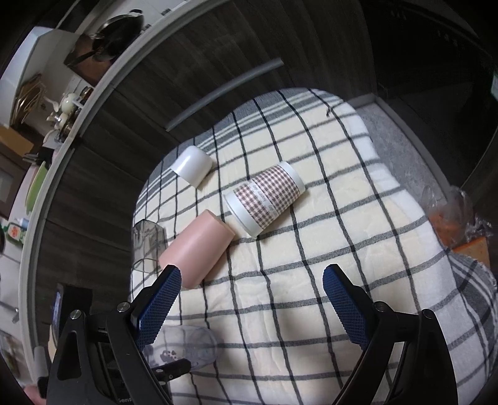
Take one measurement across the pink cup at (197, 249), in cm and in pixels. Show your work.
Actual size ~ 6.5 cm
Edges: (179, 233), (214, 264)
Size in pixels = sqrt((214 - 179)**2 + (264 - 233)**2) = 47 px
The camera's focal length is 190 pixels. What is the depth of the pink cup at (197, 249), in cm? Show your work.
Depth = focal length * actual size / size in pixels = 190 * 6.5 / 47 = 26.3 cm
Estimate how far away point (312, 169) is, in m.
0.266
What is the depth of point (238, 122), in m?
0.390
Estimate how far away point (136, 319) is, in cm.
6.0
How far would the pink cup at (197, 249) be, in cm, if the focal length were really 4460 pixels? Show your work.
Depth = focal length * actual size / size in pixels = 4460 * 6.5 / 47 = 616.8 cm
